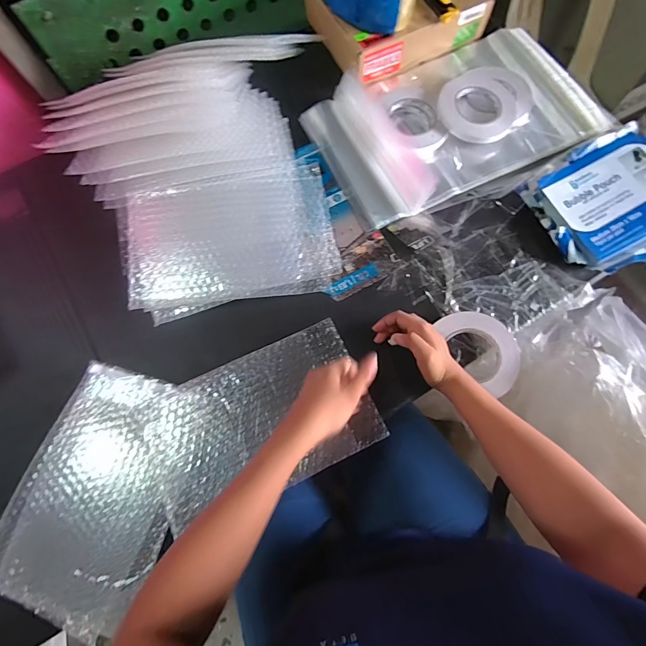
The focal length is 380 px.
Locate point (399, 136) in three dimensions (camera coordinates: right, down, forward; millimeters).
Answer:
(123, -299, 605)

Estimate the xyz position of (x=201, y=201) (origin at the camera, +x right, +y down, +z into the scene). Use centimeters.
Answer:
(-18.5, -18.5, 57.7)

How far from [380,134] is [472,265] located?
258 millimetres

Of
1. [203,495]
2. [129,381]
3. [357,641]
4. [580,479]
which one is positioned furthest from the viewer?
[129,381]

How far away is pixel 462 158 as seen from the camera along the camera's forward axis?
63.7 centimetres

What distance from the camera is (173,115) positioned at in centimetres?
56.4

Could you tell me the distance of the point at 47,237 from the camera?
63.8 cm

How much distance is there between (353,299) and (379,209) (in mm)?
163

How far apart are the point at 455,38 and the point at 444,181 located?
0.969ft

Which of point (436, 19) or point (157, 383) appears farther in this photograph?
point (436, 19)

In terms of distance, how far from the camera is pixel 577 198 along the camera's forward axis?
0.584 metres

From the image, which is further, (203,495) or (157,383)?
(157,383)

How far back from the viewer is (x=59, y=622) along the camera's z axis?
455 mm

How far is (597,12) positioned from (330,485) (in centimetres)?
128.5

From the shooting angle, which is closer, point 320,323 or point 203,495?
point 203,495

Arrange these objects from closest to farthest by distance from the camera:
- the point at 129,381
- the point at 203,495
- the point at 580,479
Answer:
the point at 580,479 < the point at 203,495 < the point at 129,381

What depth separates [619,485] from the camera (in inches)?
18.15

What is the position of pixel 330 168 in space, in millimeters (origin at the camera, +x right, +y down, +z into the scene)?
(14, -265, 647)

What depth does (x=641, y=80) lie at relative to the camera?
3.308 ft

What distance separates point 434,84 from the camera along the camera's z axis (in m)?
0.703

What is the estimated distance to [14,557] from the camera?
0.473 metres

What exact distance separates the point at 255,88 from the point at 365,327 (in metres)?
0.474

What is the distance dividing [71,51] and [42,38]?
0.142 feet
